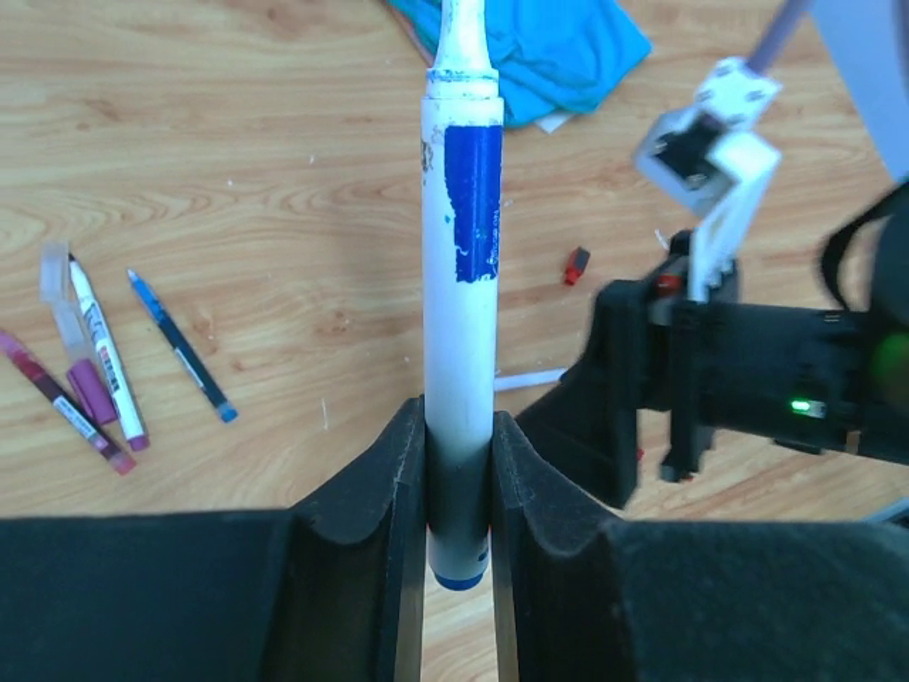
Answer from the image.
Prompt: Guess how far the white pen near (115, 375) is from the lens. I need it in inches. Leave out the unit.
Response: 13.3

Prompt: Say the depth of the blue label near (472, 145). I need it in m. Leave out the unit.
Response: 0.094

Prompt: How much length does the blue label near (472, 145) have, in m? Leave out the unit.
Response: 0.026

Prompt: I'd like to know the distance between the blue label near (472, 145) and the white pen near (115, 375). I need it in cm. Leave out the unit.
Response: 33.1

